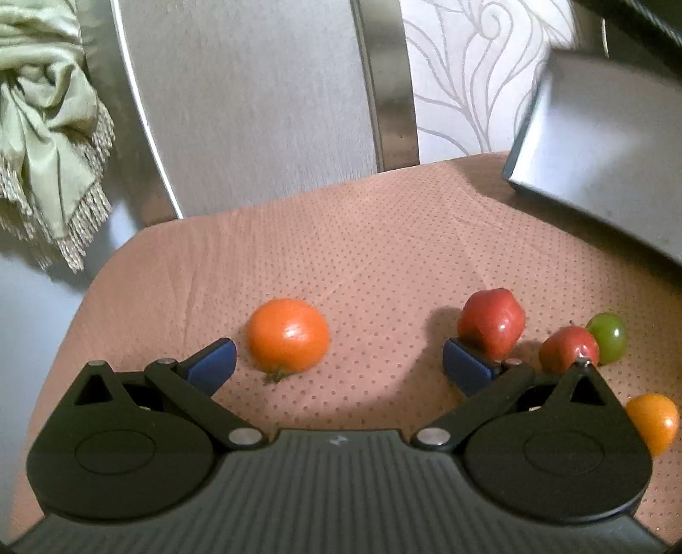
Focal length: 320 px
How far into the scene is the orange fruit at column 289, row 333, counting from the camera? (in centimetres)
14.1
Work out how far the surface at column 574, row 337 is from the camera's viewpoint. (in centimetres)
11.3
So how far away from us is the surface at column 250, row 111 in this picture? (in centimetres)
33.7
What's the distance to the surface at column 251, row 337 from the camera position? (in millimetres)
144
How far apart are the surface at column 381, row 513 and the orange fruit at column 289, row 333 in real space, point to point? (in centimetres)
10.5
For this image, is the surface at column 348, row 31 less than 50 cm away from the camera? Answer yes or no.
yes
